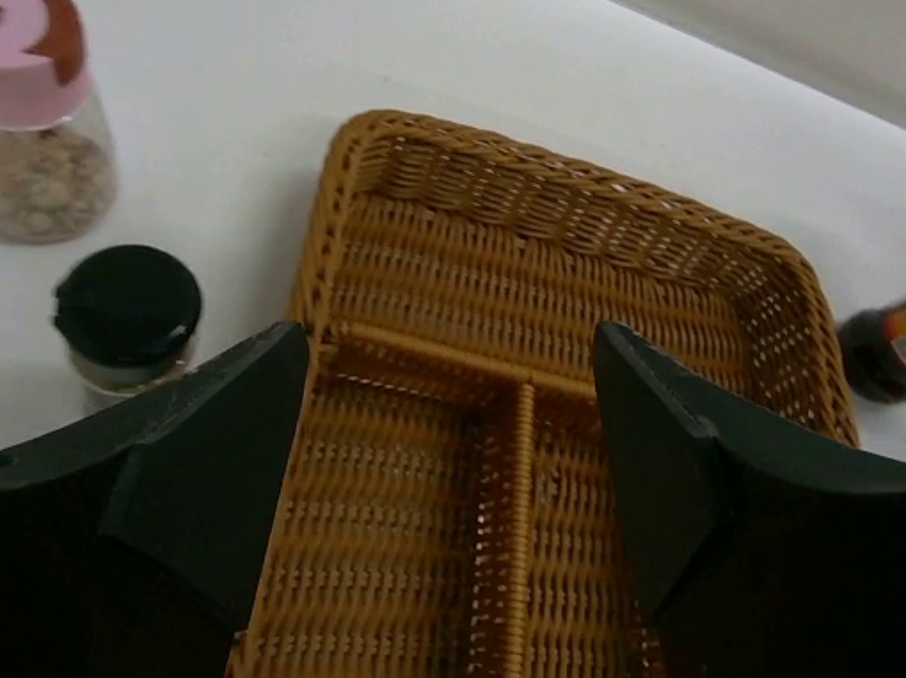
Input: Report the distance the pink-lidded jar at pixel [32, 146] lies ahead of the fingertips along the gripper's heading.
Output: 4.7 in
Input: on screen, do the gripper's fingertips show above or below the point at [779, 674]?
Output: Above
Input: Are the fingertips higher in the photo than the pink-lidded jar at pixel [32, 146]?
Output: No
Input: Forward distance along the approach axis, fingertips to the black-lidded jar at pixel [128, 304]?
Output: 1.6 in
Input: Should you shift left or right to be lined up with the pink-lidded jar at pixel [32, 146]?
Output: Left
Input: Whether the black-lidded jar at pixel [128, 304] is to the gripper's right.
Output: No
